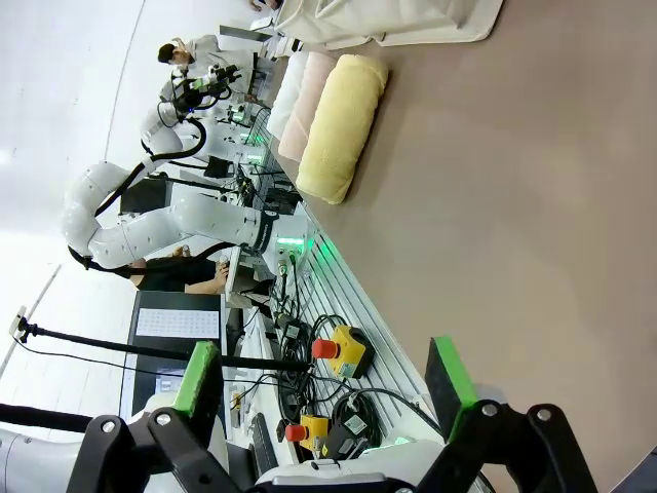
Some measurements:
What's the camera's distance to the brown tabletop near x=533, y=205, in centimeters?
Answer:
Its depth is about 24.7 cm.
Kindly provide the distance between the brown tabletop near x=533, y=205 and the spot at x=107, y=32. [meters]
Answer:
Straight line: 5.114 m.
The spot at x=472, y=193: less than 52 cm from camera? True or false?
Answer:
True
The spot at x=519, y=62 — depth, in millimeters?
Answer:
Roughly 268 mm from the viewpoint.
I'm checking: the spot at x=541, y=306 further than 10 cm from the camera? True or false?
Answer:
True
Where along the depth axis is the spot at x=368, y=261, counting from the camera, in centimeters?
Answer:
Depth: 46.1 cm.
